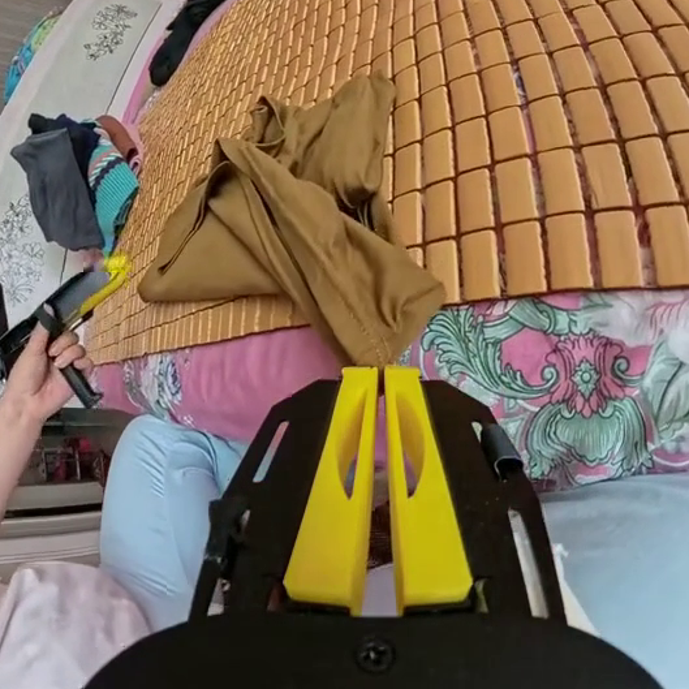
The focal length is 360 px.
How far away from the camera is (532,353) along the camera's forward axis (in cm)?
20.4

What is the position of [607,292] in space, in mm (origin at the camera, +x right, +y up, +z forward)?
(149, 32, 174)

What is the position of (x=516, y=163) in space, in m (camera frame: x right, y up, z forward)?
(0.114, 0.125, 0.213)

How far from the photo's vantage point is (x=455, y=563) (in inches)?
2.26

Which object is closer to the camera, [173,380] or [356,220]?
[356,220]

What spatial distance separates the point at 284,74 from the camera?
1.504ft

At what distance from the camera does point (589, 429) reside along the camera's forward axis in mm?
177

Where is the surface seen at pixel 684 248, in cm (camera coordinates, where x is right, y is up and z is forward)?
(18.3, 5.7, 14.0)

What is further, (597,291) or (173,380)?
(173,380)

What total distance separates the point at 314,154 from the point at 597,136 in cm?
24.8

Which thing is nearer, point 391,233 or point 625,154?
point 625,154

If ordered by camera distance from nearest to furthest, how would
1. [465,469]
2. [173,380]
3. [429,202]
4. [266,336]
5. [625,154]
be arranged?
[465,469] < [625,154] < [429,202] < [266,336] < [173,380]

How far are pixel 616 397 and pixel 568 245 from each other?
9.4 centimetres

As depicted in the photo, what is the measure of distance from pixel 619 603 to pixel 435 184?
0.295 meters

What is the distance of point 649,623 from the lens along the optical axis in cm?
10.1

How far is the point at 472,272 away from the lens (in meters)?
0.231

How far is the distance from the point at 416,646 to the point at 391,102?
14.83 inches

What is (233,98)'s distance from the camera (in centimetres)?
55.9

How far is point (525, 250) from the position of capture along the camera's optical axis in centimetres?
20.6

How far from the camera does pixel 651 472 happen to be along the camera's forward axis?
0.537 feet

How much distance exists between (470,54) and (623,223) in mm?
202

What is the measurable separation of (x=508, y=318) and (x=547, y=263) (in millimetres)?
43

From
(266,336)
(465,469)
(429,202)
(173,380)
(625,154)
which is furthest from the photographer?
(173,380)
